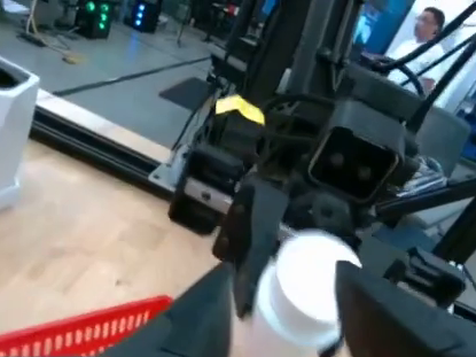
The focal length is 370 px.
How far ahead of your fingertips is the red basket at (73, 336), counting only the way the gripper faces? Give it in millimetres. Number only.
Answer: 126
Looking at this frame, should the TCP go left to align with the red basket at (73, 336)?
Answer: yes
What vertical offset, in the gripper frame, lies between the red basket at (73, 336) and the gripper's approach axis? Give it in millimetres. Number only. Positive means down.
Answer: 126
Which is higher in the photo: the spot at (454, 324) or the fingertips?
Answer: the fingertips
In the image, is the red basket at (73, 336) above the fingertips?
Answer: no
